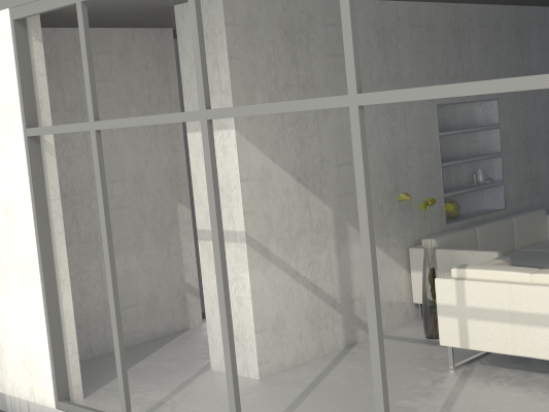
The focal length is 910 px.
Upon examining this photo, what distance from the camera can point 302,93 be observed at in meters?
6.28

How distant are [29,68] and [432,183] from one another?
332cm

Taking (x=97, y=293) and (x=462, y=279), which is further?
(x=97, y=293)

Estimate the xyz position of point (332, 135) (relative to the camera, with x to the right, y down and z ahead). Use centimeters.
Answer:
(41, -50, 650)

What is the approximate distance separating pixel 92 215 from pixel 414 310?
2610 millimetres

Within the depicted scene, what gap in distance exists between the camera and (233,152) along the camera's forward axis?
589 centimetres

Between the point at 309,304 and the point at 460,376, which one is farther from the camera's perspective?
the point at 309,304

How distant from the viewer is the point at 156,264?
745cm

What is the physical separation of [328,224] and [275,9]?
1536 mm

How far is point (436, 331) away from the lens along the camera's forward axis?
6.56m

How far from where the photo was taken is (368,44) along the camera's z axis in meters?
6.77

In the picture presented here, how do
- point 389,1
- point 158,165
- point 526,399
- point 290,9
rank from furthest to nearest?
1. point 158,165
2. point 389,1
3. point 290,9
4. point 526,399

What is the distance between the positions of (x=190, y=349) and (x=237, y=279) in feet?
3.92

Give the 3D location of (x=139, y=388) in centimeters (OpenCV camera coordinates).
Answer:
(-89, 121, 608)

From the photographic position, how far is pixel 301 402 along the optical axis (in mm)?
5456

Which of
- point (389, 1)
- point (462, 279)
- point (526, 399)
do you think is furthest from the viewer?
point (389, 1)

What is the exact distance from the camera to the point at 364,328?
6.76 metres

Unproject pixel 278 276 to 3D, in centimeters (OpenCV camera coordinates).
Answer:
(3, 47, 613)

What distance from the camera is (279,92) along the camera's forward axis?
613 centimetres

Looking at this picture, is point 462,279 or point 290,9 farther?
point 290,9

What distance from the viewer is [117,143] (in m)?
7.19

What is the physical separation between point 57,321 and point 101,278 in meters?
1.31

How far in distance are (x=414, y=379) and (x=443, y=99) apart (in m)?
2.69
